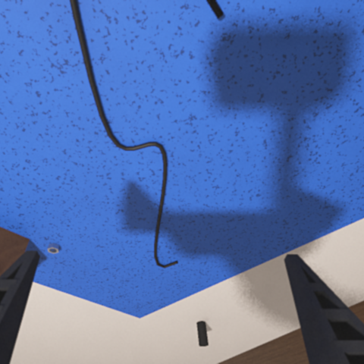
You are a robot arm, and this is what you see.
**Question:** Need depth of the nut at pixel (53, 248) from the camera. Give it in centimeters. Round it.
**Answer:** 26 centimeters.

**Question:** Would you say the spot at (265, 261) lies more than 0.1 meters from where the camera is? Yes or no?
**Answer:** Yes.

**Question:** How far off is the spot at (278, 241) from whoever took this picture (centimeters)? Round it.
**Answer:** 29 centimeters.

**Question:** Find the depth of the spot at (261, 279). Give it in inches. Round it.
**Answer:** 13 inches.

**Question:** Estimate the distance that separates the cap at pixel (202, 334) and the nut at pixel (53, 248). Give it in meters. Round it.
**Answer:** 0.26 meters.

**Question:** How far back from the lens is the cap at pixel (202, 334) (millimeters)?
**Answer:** 407 millimeters.

